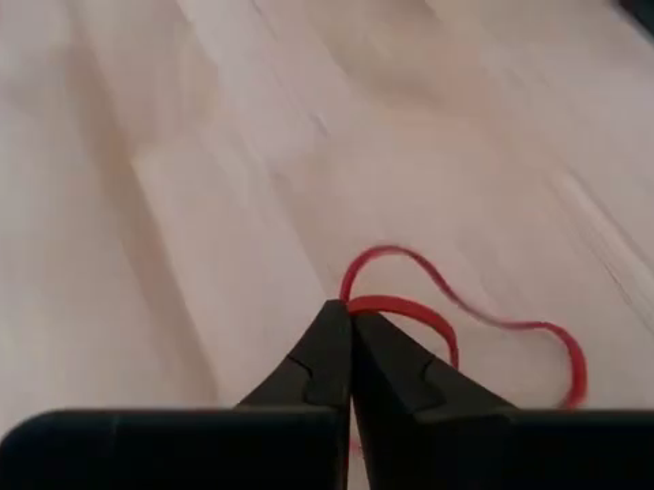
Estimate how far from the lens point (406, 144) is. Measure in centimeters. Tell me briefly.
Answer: Point (406, 144) has a depth from the camera of 16.2 cm.
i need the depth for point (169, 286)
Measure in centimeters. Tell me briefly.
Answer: The range from the camera to point (169, 286) is 15.5 cm.
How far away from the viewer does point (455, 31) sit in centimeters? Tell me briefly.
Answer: The camera sees point (455, 31) at a depth of 17.6 cm.
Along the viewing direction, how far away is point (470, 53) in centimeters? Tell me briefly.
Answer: The camera is separated from point (470, 53) by 17.2 cm.
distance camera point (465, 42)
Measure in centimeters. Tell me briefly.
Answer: The distance from the camera to point (465, 42) is 17.4 cm.
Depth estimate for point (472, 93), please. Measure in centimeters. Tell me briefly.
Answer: The scene depth at point (472, 93) is 16.6 cm.
